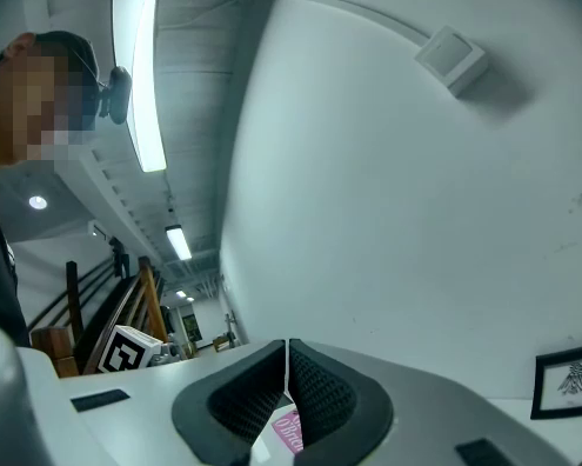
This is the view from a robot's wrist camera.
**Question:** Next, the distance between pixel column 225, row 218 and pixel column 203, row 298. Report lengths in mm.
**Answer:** 3141 mm

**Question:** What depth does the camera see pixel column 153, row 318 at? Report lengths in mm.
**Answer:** 1949 mm

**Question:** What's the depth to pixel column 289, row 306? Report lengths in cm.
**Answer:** 88.5 cm

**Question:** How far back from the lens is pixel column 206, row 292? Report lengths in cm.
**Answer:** 386.4 cm

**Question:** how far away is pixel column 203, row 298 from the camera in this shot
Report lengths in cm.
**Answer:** 400.7 cm

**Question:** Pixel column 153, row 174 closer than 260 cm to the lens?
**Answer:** yes

